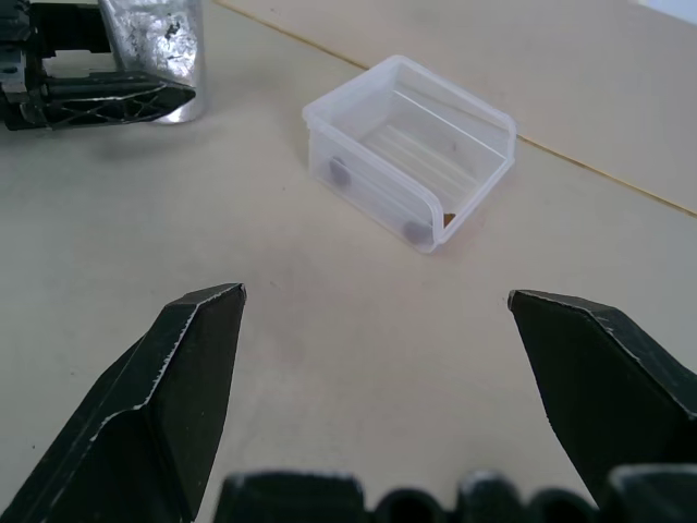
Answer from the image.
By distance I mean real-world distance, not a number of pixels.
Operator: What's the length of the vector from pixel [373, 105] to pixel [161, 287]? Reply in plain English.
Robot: Estimated: 0.181 m.
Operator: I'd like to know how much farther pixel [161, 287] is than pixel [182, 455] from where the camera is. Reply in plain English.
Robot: Pixel [161, 287] sits 0.147 m further back.
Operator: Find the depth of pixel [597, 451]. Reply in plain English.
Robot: 0.072 m.
